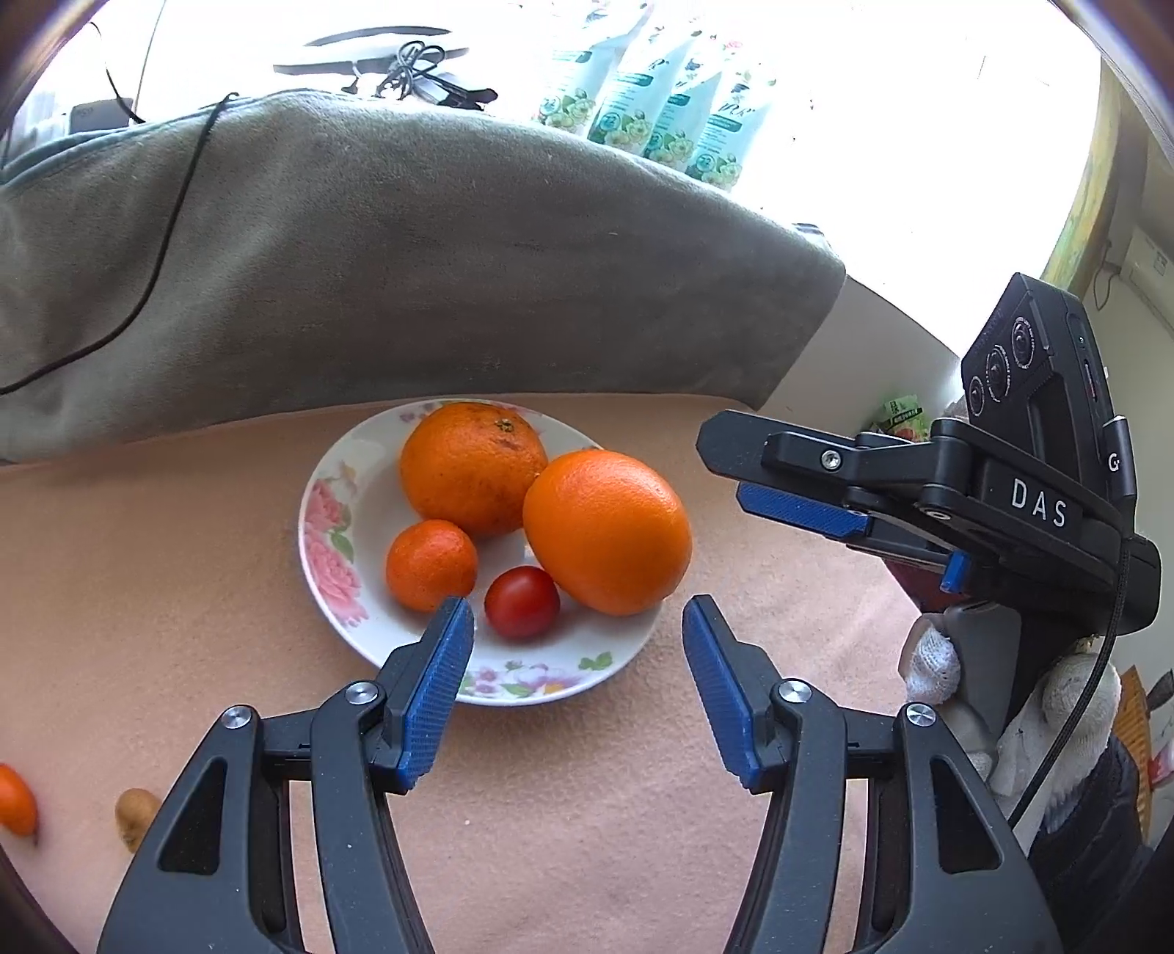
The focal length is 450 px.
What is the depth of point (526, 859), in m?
0.128
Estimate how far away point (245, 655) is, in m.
0.146
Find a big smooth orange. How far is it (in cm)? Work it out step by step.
Position in the image: (605, 521)
Opposite edges: (543, 471), (674, 589)
Size in pixels = √((674 − 543)² + (589 − 471)²) = 176 px
Physical size ≈ 7.4 cm
Distance from the camera = focal length × physical size ÷ size in pixels = 450 × 7.4 ÷ 176 = 18.9 cm
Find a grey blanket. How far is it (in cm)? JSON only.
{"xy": [356, 249], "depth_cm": 17.3}
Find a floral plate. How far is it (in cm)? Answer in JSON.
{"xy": [356, 508], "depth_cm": 20.0}
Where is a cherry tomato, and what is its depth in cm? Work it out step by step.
Position in the image: (523, 597)
Opposite edges: (489, 619), (555, 586)
Size in pixels = √((555 − 489)² + (619 − 586)²) = 74 px
Physical size ≈ 3.2 cm
Distance from the camera = focal length × physical size ÷ size in pixels = 450 × 3.2 ÷ 74 = 19.5 cm
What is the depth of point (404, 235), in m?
0.182
